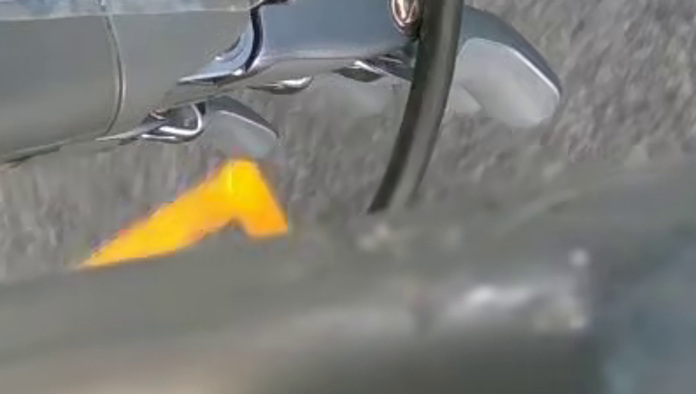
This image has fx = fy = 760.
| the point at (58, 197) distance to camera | 82.8 cm. |
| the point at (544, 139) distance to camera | 64.9 cm. |
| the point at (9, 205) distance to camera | 85.2 cm. |
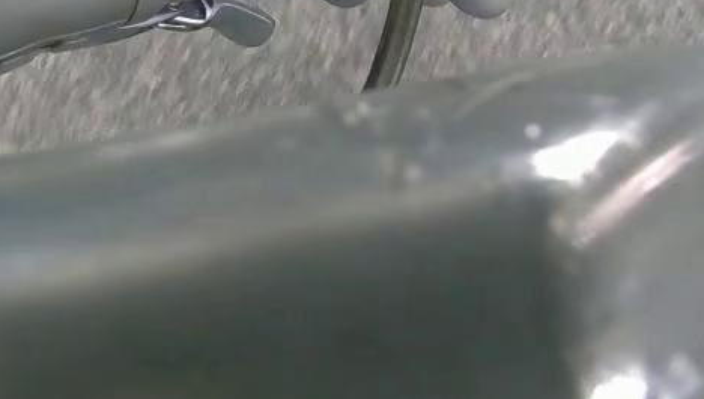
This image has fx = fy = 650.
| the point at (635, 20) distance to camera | 65.5 cm. |
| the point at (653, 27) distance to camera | 65.6 cm. |
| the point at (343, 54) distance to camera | 68.8 cm. |
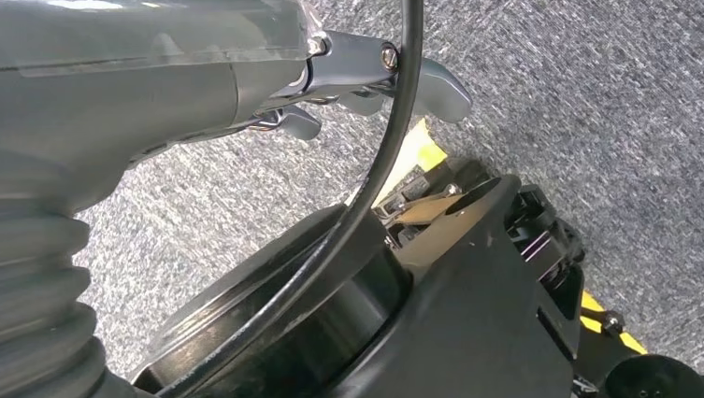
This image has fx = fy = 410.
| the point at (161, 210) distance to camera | 83.7 cm. |
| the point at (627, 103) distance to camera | 57.7 cm. |
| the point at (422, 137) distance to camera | 65.4 cm. |
